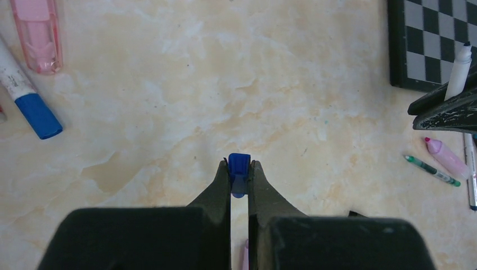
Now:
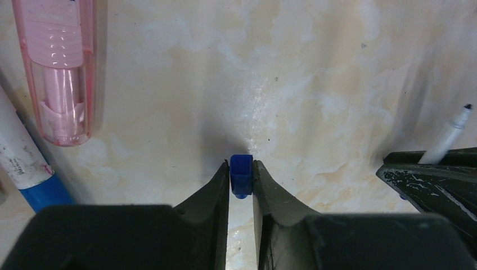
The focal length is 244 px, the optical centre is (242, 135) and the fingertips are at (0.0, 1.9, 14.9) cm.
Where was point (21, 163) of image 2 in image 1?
[16, 79]
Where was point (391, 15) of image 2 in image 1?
out of view
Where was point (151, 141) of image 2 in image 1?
[104, 73]
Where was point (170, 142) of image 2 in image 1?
[116, 72]
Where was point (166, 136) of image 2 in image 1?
[113, 69]
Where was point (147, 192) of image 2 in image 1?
[108, 111]
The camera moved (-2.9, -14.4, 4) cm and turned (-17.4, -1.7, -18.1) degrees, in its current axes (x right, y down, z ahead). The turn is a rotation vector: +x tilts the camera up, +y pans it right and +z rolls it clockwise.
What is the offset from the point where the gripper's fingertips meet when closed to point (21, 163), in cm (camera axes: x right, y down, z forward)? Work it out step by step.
In image 1: (16, 79)
Lens distortion: small
Without the rotation = (16, 79) rotated by (17.4, 1.7, 18.1) degrees = (35, -85)
Disparity in y = -85 - 163 = -248 px
Pixels from centre = -85 - 135 = -220 px
Depth = (focal length * move down - pixels from centre * move ahead) / disparity = (244 * (-14.4) - (-220) * 4) / (-248) = (-3513.6 - (-880)) / (-248) = -2633.6 / (-248) = 10.6 cm
Right of the camera = (x - centre x) * depth / focal length = (21 - 242) * 10.6 / 244 = -9.6 cm
Down from the camera = (y - centre y) * depth / focal length = (163 - 135) * 10.6 / 244 = 1.2 cm
Offset = (right, down, depth) - fingertips = (-9.6, 1.2, 10.6) - (0.0, 1.9, 14.9) = (-9.6, -0.7, -4.3) cm
Between the fingers? no
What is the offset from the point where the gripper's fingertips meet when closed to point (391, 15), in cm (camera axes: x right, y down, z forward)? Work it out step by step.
In image 1: out of view, so can't triangulate
Estimated depth ~ 15.5 cm
Right of the camera ~ 9.6 cm
Down from the camera ~ -7.7 cm
Offset = (right, down, depth) - fingertips = (9.6, -7.7, 15.5) - (0.0, 1.9, 14.9) = (9.6, -9.6, 0.6) cm
Between the fingers? no
